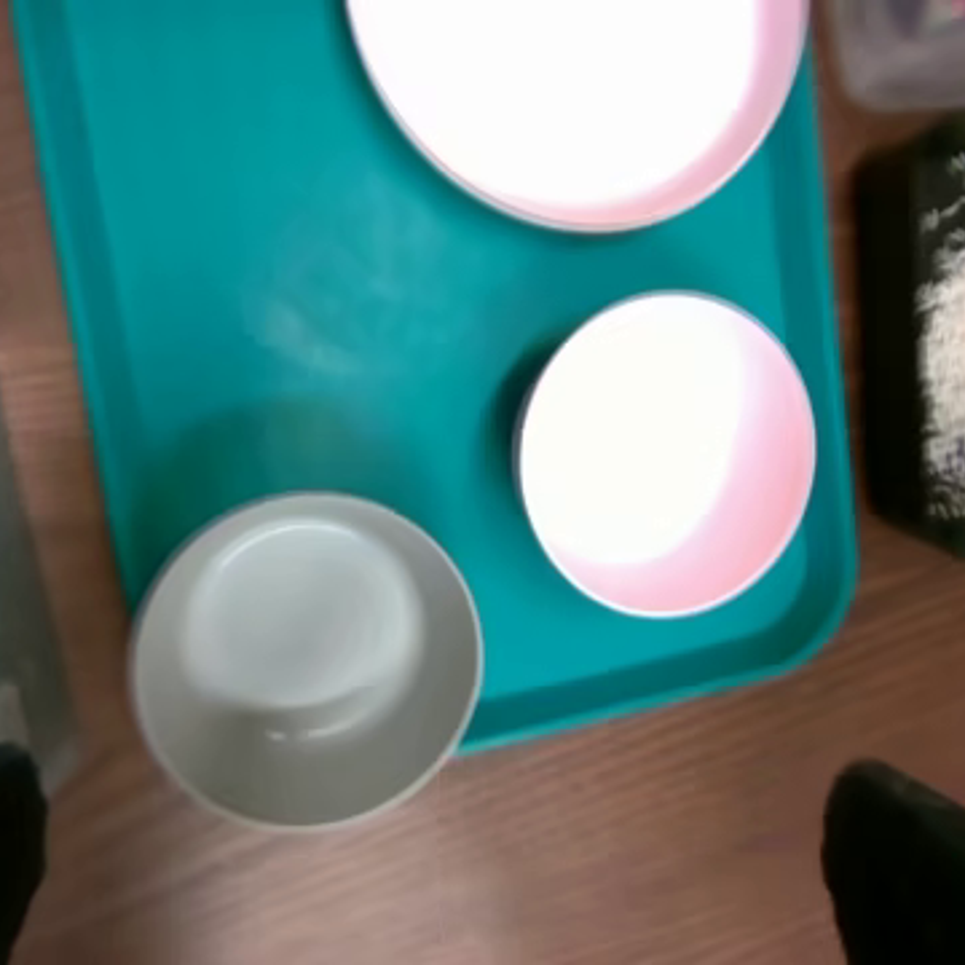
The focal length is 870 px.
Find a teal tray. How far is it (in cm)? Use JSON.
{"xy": [320, 312], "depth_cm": 33.7}
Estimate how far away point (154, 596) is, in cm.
28.8
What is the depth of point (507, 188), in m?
0.335
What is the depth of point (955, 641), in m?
0.419
